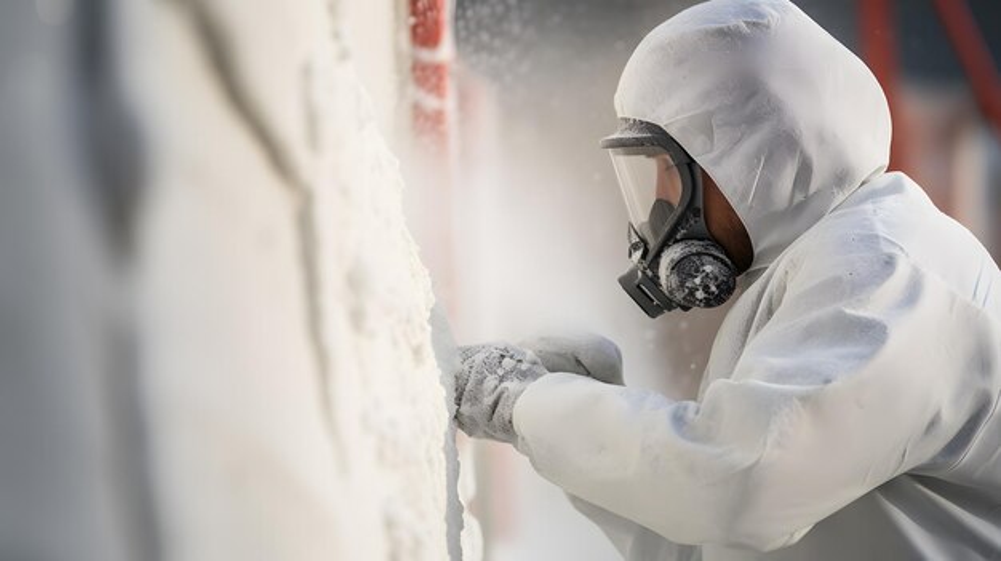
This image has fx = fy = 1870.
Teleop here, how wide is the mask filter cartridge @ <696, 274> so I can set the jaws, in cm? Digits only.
8.0

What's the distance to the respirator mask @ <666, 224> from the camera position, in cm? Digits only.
192.0

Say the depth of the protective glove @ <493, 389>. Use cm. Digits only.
172.9

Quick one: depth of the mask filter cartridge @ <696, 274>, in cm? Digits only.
189.5

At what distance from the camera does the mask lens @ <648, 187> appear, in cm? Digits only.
194.4

